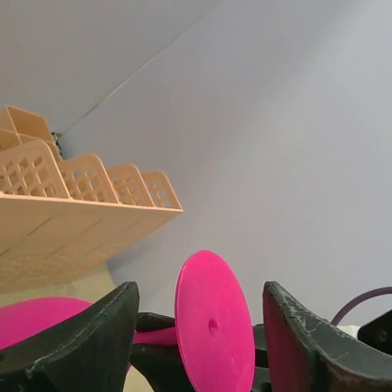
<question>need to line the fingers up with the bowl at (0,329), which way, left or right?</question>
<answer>left</answer>
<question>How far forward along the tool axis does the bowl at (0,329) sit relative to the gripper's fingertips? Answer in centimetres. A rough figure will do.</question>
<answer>2cm</answer>
